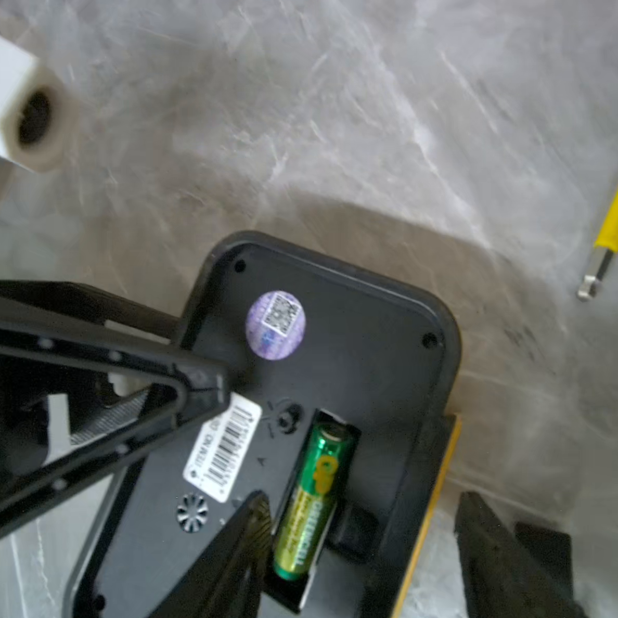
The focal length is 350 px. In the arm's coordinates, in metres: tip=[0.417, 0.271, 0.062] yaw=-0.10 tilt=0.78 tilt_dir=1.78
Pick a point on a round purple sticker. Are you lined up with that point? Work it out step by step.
Round purple sticker: pixel (277, 317)
Spot straight below the gripper: (378, 496)
Offset right in the image ~ -0.038 m
Offset up in the image ~ 0.056 m
Image right, in the arm's axes = (cos(yaw), sin(yaw)) = (cos(-0.10), sin(-0.10)) = (0.995, -0.100)
Image up, in the arm's axes = (-sin(yaw), cos(yaw)) = (0.100, 0.995)
Move = offset right * image right + offset up * image up = -0.038 * (0.995, -0.100) + 0.056 * (0.100, 0.995) = (-0.032, 0.060) m
New position = tip + move = (0.417, 0.271) + (-0.032, 0.060) = (0.385, 0.331) m
Distance to move = sqrt((-0.032)**2 + 0.060**2) = 0.068 m
Lined up (within 0.02 m)? 0.068 >= 0.02, so no
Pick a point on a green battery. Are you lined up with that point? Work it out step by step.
Green battery: pixel (329, 447)
Spot straight below the gripper: (378, 496)
Offset right in the image ~ -0.014 m
Offset up in the image ~ 0.014 m
Image right, in the arm's axes = (cos(yaw), sin(yaw)) = (cos(-0.10), sin(-0.10)) = (0.995, -0.100)
Image up, in the arm's axes = (-sin(yaw), cos(yaw)) = (0.100, 0.995)
Move = offset right * image right + offset up * image up = -0.014 * (0.995, -0.100) + 0.014 * (0.100, 0.995) = (-0.013, 0.015) m
New position = tip + move = (0.417, 0.271) + (-0.013, 0.015) = (0.404, 0.286) m
Distance to move = sqrt((-0.013)**2 + 0.015**2) = 0.01985 m
Lined up (within 0.02 m)? 0.01985 < 0.02, so yes
